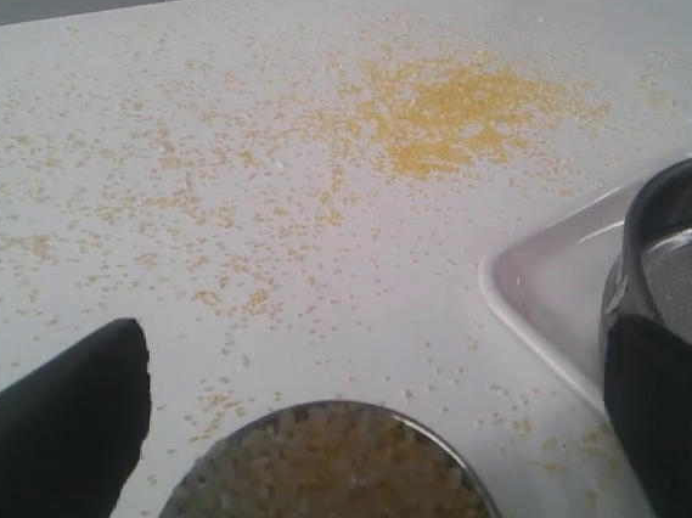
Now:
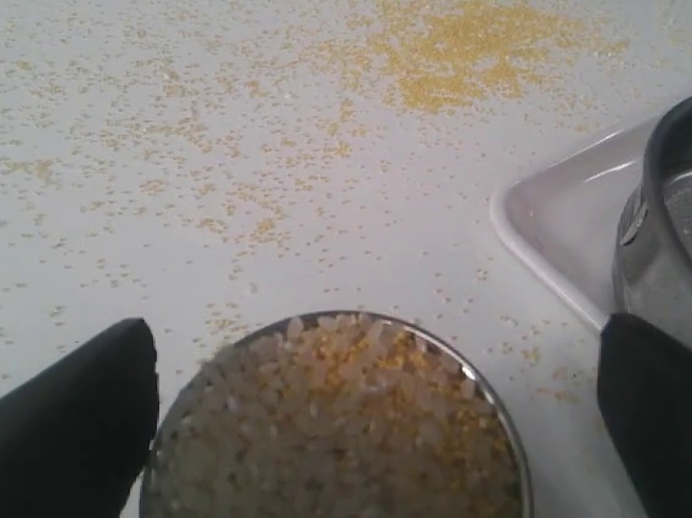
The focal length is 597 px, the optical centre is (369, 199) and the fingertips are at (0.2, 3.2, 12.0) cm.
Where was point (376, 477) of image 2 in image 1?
out of view
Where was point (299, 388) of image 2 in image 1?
[290, 483]
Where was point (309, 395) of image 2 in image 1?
[300, 490]
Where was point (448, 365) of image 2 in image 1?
[435, 454]
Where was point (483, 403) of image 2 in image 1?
[470, 493]
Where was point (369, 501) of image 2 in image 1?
out of view
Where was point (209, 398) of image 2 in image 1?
[203, 495]
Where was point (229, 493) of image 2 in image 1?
out of view
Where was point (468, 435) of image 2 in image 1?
out of view
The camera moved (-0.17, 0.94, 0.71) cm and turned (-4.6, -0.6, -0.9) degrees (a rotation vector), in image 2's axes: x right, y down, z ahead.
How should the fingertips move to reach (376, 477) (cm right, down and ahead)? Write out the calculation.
In image 1: out of view, so can't triangulate
Estimated depth ≈ 10.3 cm
Right of the camera = (x - centre x) * depth / focal length = (376 - 369) * 10.3 / 597 = 0.1 cm
Down from the camera = (y - centre y) * depth / focal length = (477 - 199) * 10.3 / 597 = 4.8 cm
Offset = (right, down, depth) - fingertips = (0.1, 4.8, 10.3) - (0.2, 3.2, 12.0) = (-0.1, 1.6, -1.7) cm
Between the fingers? yes
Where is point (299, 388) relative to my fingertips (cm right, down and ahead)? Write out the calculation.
In image 1: (290, 483)
Lens distortion: small
With the camera's turn undone = (290, 483) rotated by (4.6, 0.6, 0.9) degrees = (295, 425)
Disparity in y = 425 - 388 = 37 px
Pixels from centre = 425 - 199 = 226 px
Depth = (focal length * move down - pixels from centre * move ahead) / disparity = (597 * 0.94 - 226 * 0.71) / 37 = (561.18 - 160.46) / 37 = 400.72 / 37 = 10.8 cm
Right of the camera = (x - centre x) * depth / focal length = (299 - 369) * 10.8 / 597 = -1.3 cm
Down from the camera = (y - centre y) * depth / focal length = (388 - 199) * 10.8 / 597 = 3.4 cm
Offset = (right, down, depth) - fingertips = (-1.3, 3.4, 10.8) - (0.2, 3.2, 12.0) = (-1.5, 0.2, -1.2) cm
Between the fingers? yes
